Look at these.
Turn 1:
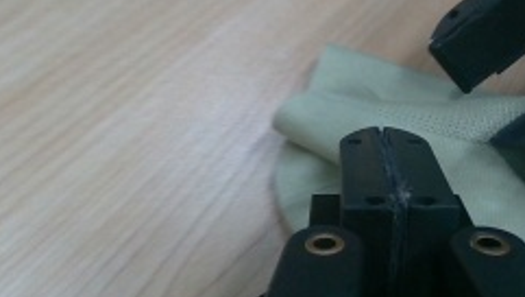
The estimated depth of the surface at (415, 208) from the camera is seven centimetres.
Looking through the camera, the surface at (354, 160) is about nine centimetres away.
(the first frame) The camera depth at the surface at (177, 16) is eighteen centimetres.
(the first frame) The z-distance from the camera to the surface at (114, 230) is thirteen centimetres.
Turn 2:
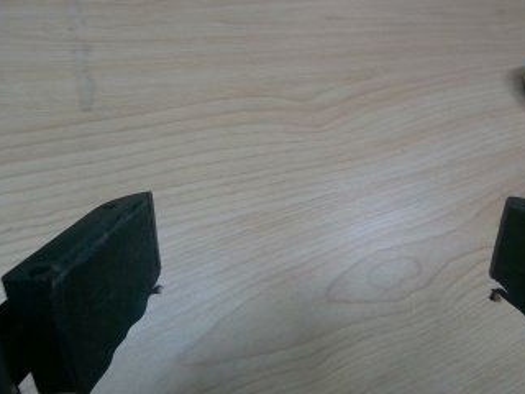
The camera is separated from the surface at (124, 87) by twenty-one centimetres.
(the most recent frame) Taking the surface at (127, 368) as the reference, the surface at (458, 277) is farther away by three centimetres.
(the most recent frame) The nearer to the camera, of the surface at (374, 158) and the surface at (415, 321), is the surface at (415, 321).
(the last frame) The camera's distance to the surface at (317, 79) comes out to twenty-four centimetres.
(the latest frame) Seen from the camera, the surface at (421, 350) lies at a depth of twelve centimetres.
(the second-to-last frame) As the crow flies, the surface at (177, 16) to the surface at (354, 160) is eleven centimetres.
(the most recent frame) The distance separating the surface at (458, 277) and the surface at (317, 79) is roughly fifteen centimetres.
